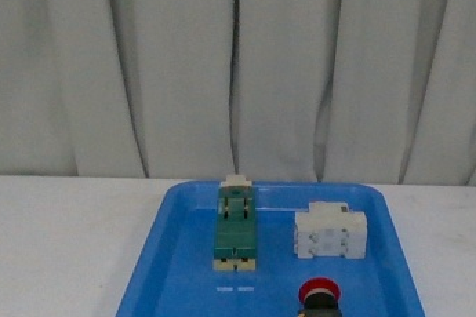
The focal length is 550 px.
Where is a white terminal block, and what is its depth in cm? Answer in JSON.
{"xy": [330, 229], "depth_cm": 58.0}
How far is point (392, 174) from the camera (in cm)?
72.9
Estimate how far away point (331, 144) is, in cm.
70.2
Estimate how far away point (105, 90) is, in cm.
67.0
